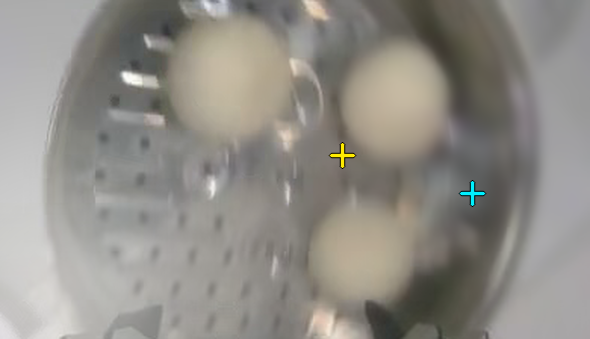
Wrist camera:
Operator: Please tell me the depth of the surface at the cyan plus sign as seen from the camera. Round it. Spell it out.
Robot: thirty-six centimetres
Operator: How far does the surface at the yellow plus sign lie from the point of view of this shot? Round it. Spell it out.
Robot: thirty-four centimetres
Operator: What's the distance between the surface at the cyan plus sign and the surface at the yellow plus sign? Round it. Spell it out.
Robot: nine centimetres
